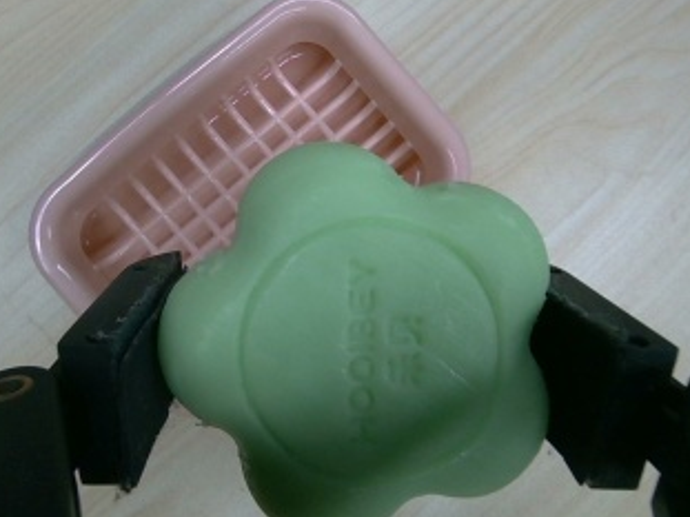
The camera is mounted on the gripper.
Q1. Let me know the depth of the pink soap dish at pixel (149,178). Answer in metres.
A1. About 0.149 metres.

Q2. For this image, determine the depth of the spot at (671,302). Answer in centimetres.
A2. 19.5 centimetres from the camera.

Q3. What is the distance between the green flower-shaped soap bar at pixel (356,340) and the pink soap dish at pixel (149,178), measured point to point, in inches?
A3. Estimated: 4.2 inches.

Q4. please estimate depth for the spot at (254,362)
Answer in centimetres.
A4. Maybe 7.0 centimetres.

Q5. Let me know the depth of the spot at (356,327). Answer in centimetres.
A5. The spot at (356,327) sits about 7.1 centimetres away.

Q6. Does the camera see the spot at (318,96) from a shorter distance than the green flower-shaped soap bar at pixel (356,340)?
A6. nope

